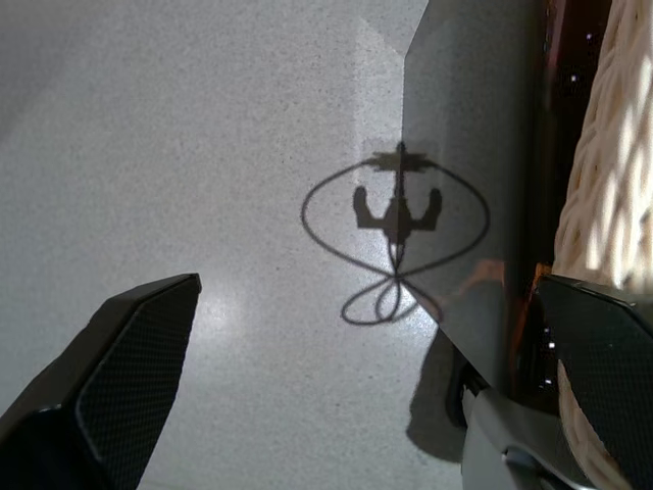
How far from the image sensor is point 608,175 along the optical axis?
95 mm

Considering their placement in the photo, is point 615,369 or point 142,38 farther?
point 142,38

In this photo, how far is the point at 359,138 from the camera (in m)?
0.505

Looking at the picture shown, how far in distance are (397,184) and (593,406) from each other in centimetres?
43.2

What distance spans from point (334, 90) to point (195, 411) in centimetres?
49.8

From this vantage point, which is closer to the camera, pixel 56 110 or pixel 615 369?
pixel 615 369

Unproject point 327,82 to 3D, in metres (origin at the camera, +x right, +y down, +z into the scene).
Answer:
(0.005, -0.211, 0.506)

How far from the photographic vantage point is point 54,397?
0.061 meters

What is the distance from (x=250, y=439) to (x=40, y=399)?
579 mm

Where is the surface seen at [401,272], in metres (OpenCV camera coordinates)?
(0.098, 0.030, 0.505)

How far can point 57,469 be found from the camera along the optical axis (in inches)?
2.42

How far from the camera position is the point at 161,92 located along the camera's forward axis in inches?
22.05

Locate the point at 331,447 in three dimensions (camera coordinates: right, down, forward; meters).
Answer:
(0.011, 0.276, 0.551)

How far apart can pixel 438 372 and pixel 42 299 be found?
24.47 inches

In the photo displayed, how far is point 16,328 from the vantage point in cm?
65.7

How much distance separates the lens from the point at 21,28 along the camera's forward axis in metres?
0.603

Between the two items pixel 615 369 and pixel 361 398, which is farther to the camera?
pixel 361 398

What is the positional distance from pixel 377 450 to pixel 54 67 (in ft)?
2.390

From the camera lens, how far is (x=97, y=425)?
0.067m

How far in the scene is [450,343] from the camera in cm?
50.2

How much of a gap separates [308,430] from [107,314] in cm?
53.2
